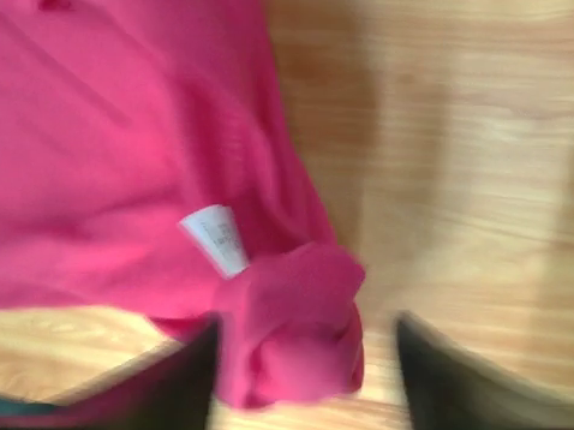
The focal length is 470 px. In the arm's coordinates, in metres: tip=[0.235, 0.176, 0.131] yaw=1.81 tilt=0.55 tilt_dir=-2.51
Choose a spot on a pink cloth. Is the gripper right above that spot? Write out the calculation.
Pink cloth: pixel (108, 105)
Spot straight below the gripper: (323, 298)
Gap right in the picture ≈ -0.141 m
Gap up in the picture ≈ 0.063 m
Picture right, in the arm's axes = (cos(yaw), sin(yaw)) = (cos(1.81), sin(1.81)) = (-0.237, 0.972)
Picture up, in the arm's axes = (-sin(yaw), cos(yaw)) = (-0.972, -0.237)
Move = gap right * picture right + gap up * picture up = -0.141 * (-0.237, 0.972) + 0.063 * (-0.972, -0.237) = (-0.028, -0.152) m
Goal = tip + move = (0.235, 0.176) + (-0.028, -0.152) = (0.207, 0.024) m
Distance to move = sqrt((-0.028)^2 + (-0.152)^2) = 0.155 m
Lined up (within 0.02 m)? 0.155 >= 0.02, so no
